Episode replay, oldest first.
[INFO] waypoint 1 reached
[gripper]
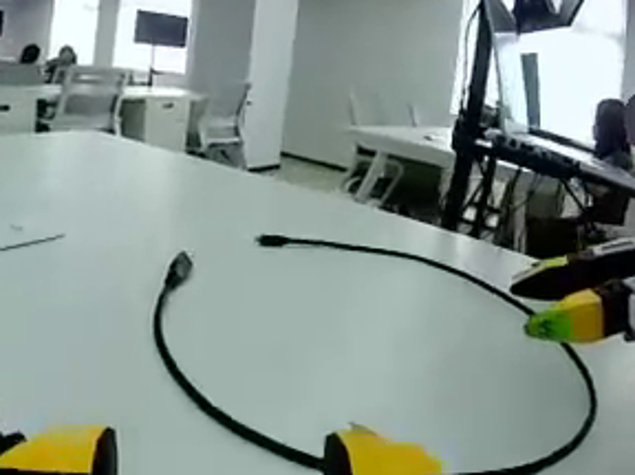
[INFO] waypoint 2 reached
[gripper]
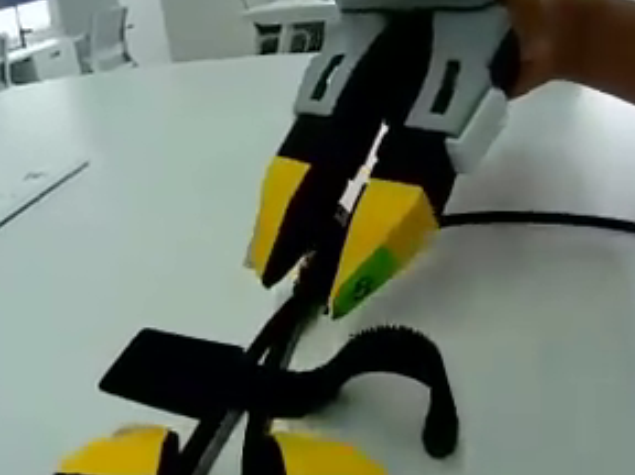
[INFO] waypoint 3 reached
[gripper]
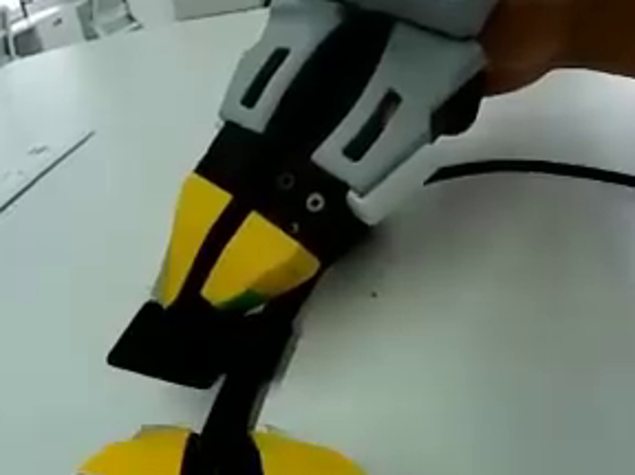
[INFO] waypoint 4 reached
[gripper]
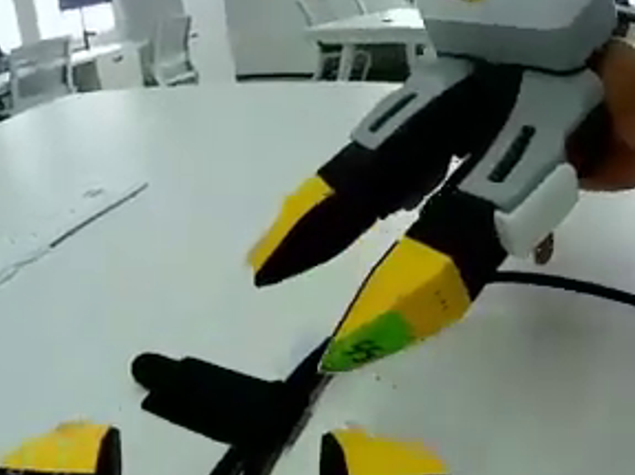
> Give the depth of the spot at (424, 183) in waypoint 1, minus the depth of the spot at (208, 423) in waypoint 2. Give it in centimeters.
242 cm
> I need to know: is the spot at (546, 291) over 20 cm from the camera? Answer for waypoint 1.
yes
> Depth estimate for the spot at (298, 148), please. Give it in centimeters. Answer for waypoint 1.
541 cm
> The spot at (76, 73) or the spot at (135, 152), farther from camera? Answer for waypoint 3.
the spot at (76, 73)
